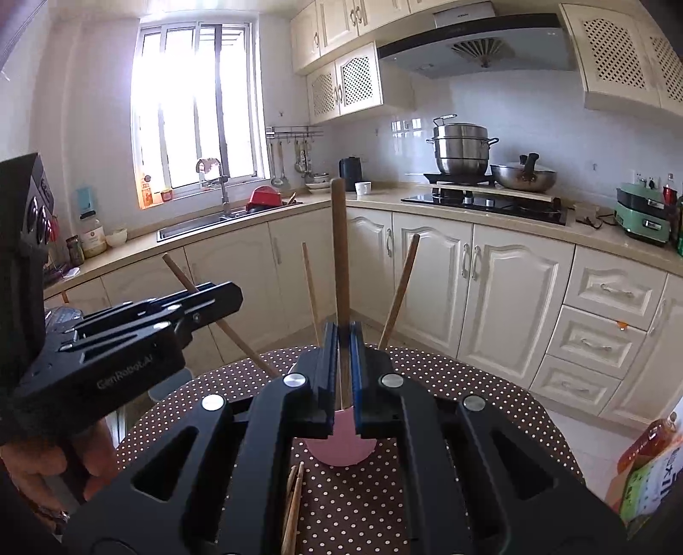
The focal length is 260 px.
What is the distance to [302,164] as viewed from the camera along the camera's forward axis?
1.74 meters

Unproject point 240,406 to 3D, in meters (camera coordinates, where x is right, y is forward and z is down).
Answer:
(-0.033, 0.072, 0.045)

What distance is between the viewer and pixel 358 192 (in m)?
1.42

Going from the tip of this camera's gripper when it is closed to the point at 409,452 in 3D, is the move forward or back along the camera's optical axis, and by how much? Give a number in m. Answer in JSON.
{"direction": "back", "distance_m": 0.080}

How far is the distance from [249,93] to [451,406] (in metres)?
2.00

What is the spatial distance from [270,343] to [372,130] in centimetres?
152.8

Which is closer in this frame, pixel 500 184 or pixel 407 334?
pixel 500 184

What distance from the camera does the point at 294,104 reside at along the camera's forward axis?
1612 mm

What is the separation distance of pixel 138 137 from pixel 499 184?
75.98 inches

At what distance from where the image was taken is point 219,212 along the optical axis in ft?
4.69

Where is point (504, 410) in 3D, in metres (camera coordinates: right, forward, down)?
(0.192, 0.234, 0.172)

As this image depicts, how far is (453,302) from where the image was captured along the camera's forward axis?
1.04 metres

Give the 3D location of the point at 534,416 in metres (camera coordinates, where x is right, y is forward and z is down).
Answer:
(0.225, 0.211, 0.178)

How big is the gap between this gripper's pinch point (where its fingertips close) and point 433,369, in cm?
25.5

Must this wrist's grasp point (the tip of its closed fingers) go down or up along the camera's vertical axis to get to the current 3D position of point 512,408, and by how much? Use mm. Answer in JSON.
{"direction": "down", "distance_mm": 135}

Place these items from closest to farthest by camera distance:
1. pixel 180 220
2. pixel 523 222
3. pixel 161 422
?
1. pixel 161 422
2. pixel 523 222
3. pixel 180 220

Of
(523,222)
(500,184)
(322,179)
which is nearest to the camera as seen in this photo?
(523,222)

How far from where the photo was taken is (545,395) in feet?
2.53

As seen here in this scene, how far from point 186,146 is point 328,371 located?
1753 mm

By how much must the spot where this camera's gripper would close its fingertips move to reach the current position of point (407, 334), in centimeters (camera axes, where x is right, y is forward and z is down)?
(33.3, 117.3, 32.1)

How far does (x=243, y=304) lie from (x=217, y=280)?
0.580 ft

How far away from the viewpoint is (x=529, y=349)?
0.81 meters

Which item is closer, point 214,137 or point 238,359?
point 238,359

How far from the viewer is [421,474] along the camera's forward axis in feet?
0.14

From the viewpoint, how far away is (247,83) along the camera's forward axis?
1.45 meters

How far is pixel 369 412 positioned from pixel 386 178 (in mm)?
1819

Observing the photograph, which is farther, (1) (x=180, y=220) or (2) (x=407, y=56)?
(1) (x=180, y=220)
